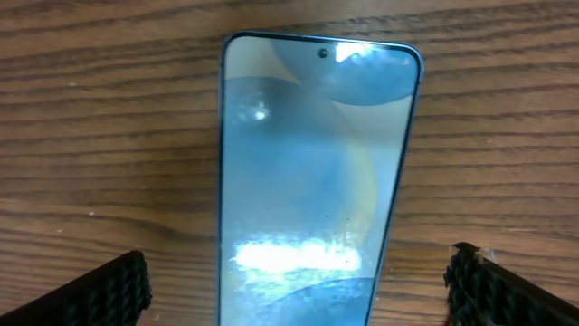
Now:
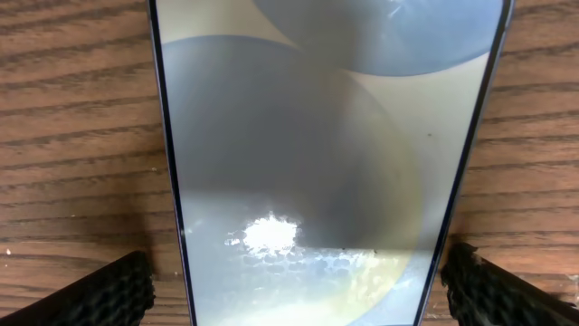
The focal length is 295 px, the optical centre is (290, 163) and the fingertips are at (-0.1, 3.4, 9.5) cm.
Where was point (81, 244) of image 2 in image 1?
[144, 209]
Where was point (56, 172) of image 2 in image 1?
[138, 157]
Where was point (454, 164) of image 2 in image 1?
[395, 164]
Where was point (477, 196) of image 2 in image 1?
[415, 187]
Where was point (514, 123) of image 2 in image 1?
[435, 139]
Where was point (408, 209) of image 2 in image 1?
[369, 193]
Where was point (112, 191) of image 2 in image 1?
[173, 172]
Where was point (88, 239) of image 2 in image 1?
[149, 206]
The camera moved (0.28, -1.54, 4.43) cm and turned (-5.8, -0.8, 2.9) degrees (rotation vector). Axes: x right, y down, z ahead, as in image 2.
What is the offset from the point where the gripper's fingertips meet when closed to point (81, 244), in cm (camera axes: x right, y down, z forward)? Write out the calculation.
Match in image 1: (144, 209)
Lens distortion: small
Corrected for the turn = (144, 209) rotated by (5.8, 0.8, -2.9) degrees = (152, 186)
Shift in x = 152 - 81 = 71 px
Pixels from centre = 152 - 290 = -138 px
Depth = (focal length * move right - pixels from centre * move ahead) / shift = (295 * 0.28 - (-138) * 4.43) / 71 = (82.6 - (-611.34)) / 71 = 693.94 / 71 = 9.8 cm
Right of the camera = (x - centre x) * depth / focal length = (81 - 290) * 9.8 / 295 = -6.9 cm
Down from the camera = (y - centre y) * depth / focal length = (244 - 163) * 9.8 / 295 = 2.7 cm
Offset = (right, down, depth) - fingertips = (-6.9, 2.7, 9.8) - (-0.1, 3.4, 9.5) = (-6.8, -0.7, 0.3) cm
Between the fingers? no
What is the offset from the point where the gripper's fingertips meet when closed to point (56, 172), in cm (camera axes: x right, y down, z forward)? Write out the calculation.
Match in image 1: (138, 157)
Lens distortion: small
Corrected for the turn = (138, 157) rotated by (5.8, 0.8, -2.9) degrees = (141, 135)
Shift in x = 141 - 56 = 85 px
Pixels from centre = 141 - 290 = -149 px
Depth = (focal length * move right - pixels from centre * move ahead) / shift = (295 * 0.28 - (-149) * 4.43) / 85 = (82.6 - (-660.07)) / 85 = 742.67 / 85 = 8.7 cm
Right of the camera = (x - centre x) * depth / focal length = (56 - 290) * 8.7 / 295 = -6.9 cm
Down from the camera = (y - centre y) * depth / focal length = (172 - 163) * 8.7 / 295 = 0.3 cm
Offset = (right, down, depth) - fingertips = (-6.9, 0.3, 8.7) - (-0.1, 3.4, 9.5) = (-6.8, -3.1, -0.8) cm
Between the fingers? no
